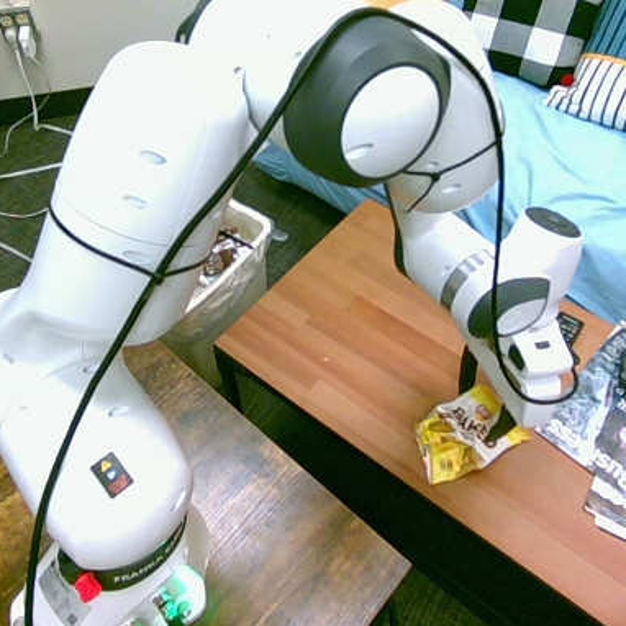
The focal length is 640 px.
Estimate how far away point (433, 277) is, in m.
0.727
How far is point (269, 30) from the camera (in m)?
0.389
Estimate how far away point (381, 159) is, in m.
0.373
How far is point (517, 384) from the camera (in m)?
0.797
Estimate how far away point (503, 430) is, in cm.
86.0
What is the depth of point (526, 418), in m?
0.775
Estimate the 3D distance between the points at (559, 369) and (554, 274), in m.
0.121
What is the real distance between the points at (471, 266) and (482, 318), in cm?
5.8
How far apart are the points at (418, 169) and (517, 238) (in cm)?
25.2
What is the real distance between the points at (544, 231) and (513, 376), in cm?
20.7
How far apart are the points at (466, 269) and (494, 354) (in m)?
0.200
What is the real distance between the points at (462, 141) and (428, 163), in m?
0.031
